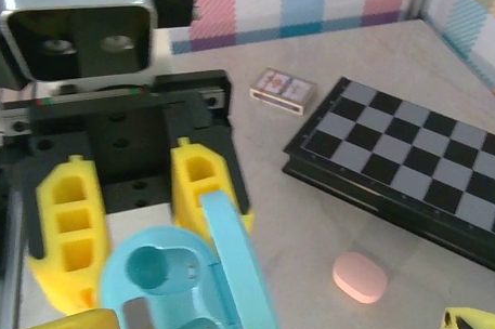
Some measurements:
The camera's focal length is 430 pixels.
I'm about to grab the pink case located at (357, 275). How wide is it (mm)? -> 56 millimeters
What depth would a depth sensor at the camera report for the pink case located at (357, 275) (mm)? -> 450 millimeters
